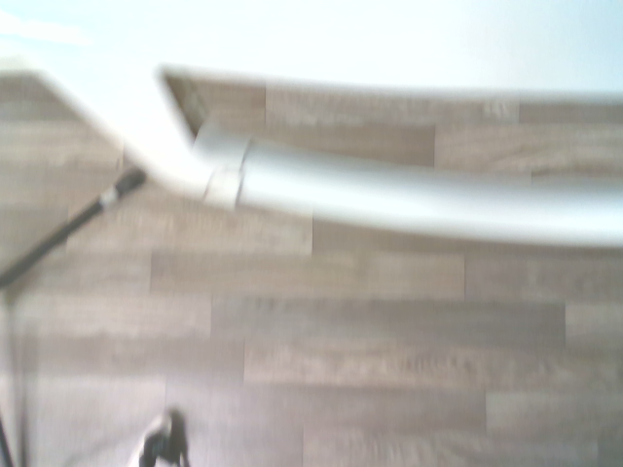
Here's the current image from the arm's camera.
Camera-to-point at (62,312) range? Somewhere near 896 millimeters.
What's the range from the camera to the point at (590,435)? I'd say 830 millimeters.
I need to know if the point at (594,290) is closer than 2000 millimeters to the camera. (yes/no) Yes
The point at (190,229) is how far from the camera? It's roughly 885 millimeters from the lens.
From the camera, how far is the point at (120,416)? Close to 885 millimeters.
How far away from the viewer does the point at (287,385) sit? It's roughly 864 millimeters from the lens.
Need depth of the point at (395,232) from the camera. 861 millimeters, roughly.
